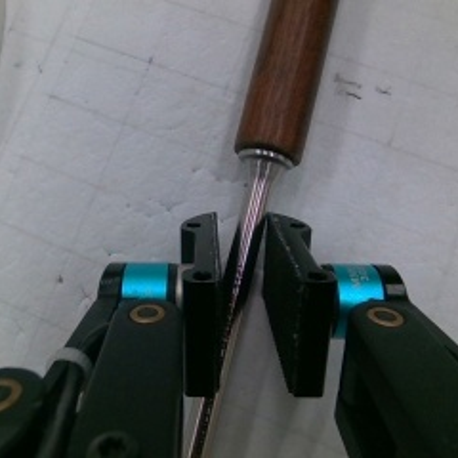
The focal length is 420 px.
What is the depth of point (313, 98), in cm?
10.7
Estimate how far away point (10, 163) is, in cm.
11.9
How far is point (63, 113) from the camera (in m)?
0.120
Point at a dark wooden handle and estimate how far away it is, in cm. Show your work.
Location: (279, 104)
Endpoints: (254, 68), (318, 83)
Size in the image = √((318 − 254)² + (83 − 68)²) = 66 px
True size ≈ 1.7 cm
Depth = focal length × true size ÷ size in the image = 420 × 1.7 ÷ 66 = 10.8 cm
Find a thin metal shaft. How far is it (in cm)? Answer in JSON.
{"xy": [268, 163], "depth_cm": 10.6}
